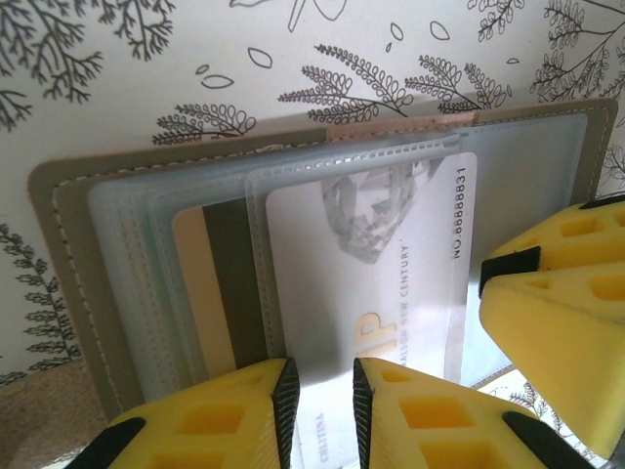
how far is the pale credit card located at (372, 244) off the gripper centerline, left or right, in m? Right 0.012 meters.
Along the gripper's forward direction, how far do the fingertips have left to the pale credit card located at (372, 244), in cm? 1.2 centimeters.
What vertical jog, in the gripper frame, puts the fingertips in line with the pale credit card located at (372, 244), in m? Up 0.030 meters.
